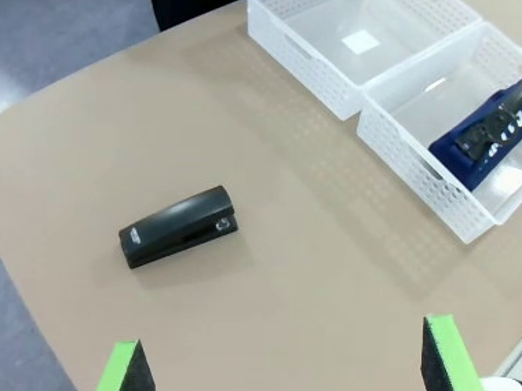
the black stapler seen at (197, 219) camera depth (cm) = 48
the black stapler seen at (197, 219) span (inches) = 5
